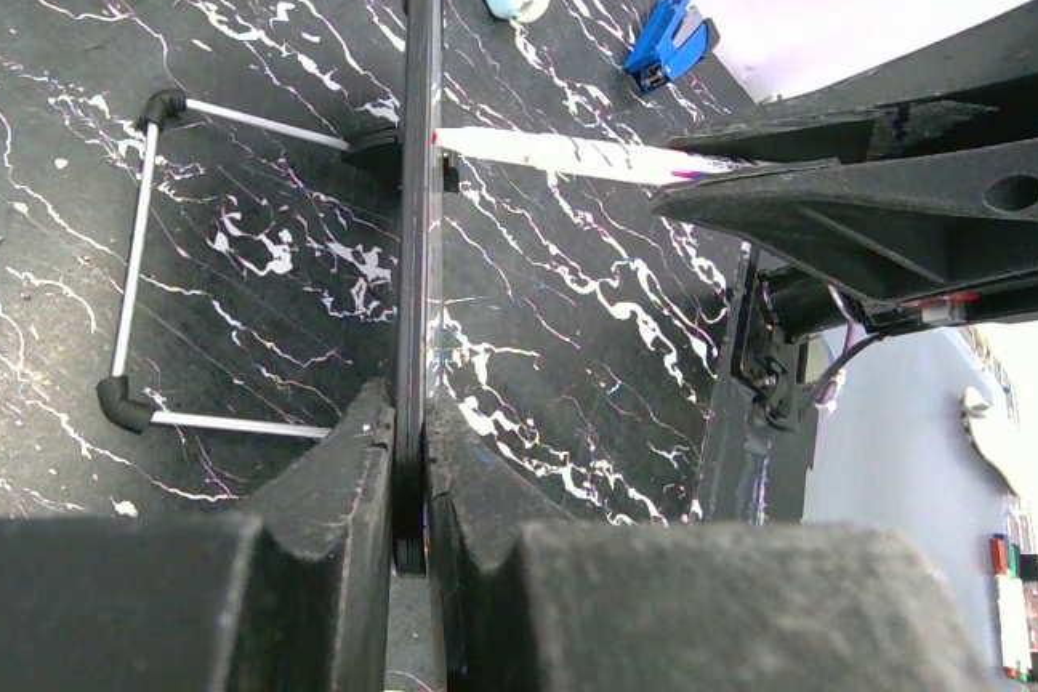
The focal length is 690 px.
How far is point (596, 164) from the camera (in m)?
0.188
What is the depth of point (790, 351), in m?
0.578
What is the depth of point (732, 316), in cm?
56.7
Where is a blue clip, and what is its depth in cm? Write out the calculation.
Position in the image: (678, 39)
Endpoints: (651, 18), (696, 63)
Size in pixels = √((696 - 651)² + (63 - 18)²) = 64 px
True size ≈ 5.6 cm
Depth = focal length × true size / size in pixels = 690 × 5.6 / 64 = 60.4 cm
